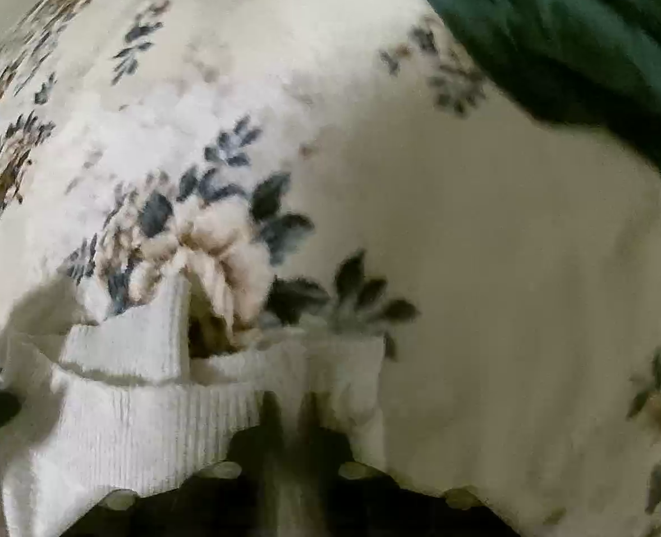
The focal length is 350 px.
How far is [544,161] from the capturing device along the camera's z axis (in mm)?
146

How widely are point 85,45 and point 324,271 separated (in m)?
0.422

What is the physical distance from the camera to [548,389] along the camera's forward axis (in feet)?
0.402

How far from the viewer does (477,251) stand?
14.3cm

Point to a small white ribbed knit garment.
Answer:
(157, 414)

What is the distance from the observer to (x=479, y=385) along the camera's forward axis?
0.425ft

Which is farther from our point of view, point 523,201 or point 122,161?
point 122,161

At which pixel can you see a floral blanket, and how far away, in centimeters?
(489,280), 13.9 centimeters

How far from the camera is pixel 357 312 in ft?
0.482

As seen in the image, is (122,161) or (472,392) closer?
(472,392)

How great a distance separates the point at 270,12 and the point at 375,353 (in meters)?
0.250

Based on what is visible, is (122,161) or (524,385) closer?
(524,385)

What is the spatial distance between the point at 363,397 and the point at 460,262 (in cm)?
7.0

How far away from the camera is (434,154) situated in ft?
0.512

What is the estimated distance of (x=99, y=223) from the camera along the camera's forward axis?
196 mm

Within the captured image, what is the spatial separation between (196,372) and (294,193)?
9.6 centimetres

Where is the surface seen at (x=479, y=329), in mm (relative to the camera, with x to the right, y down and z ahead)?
(63, 24, 135)

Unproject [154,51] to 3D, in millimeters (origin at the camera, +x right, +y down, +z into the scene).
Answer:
(-144, -197, 231)

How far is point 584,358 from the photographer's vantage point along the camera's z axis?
0.122 meters
